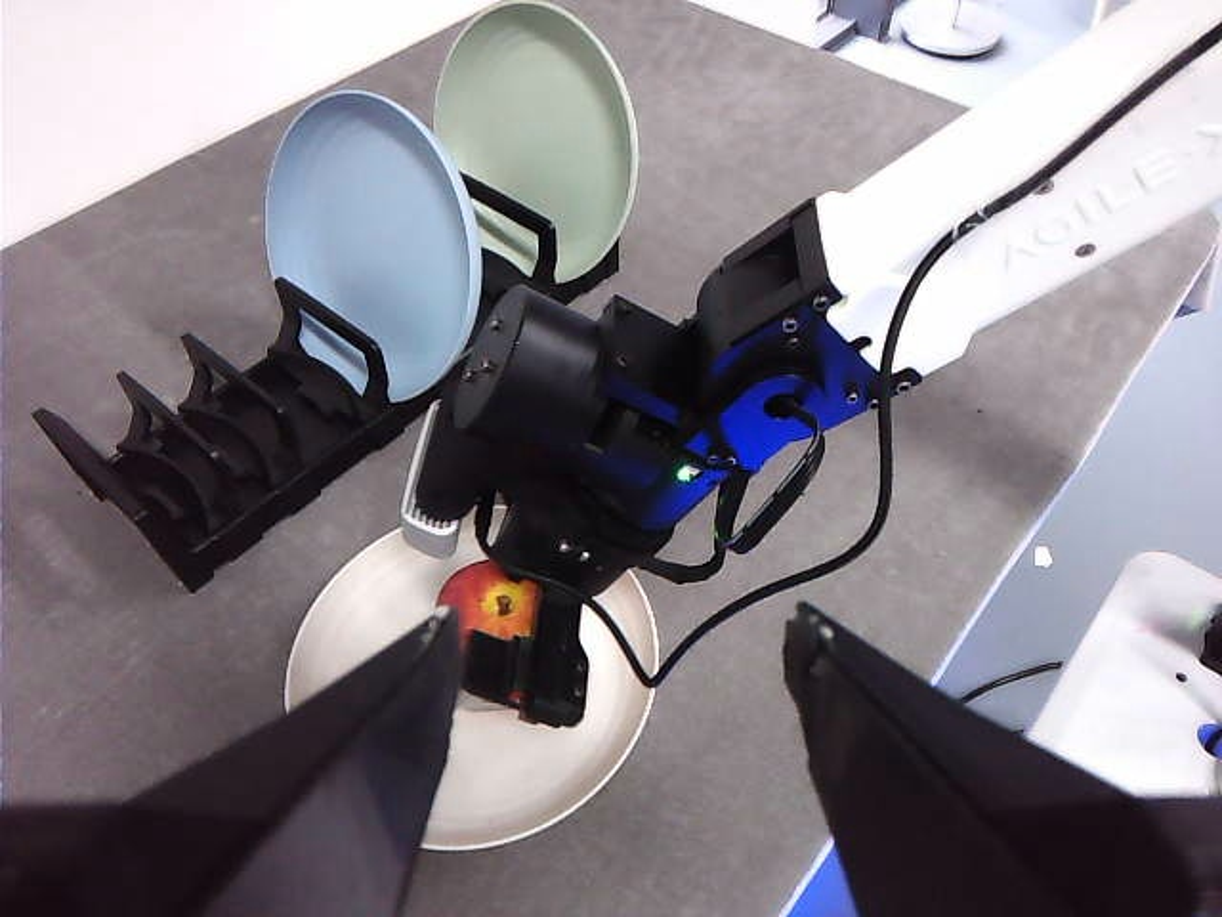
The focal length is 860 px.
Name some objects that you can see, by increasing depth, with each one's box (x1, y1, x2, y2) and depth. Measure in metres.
- white plate: [284, 525, 659, 850], 0.460 m
- black dish rack: [32, 176, 619, 590], 0.549 m
- light blue plate: [265, 90, 481, 401], 0.596 m
- light green plate: [433, 0, 638, 283], 0.658 m

